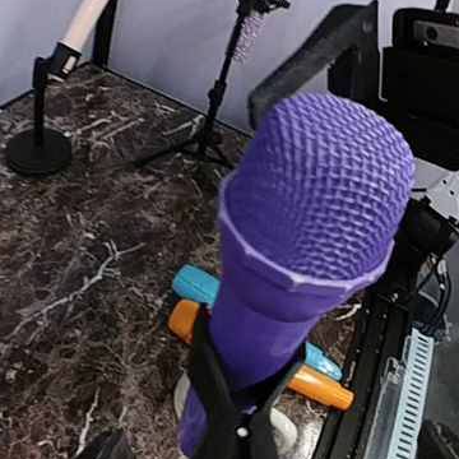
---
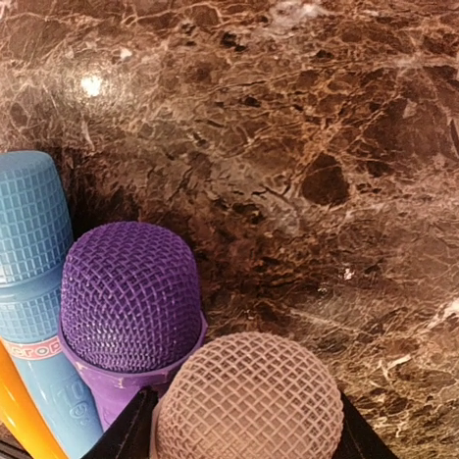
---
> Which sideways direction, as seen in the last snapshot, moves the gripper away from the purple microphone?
right
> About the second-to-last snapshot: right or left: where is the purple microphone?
right
